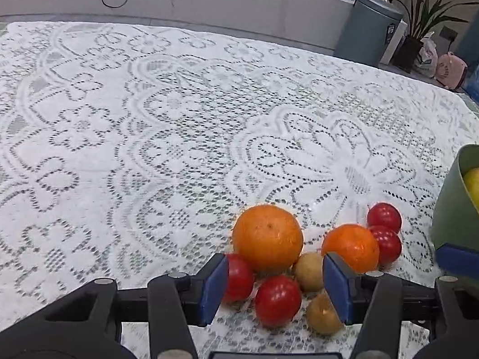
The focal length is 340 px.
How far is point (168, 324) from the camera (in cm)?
7.5
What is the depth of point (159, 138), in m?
0.296
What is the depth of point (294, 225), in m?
0.228
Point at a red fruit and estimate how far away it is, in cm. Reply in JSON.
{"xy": [276, 299], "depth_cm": 19.5}
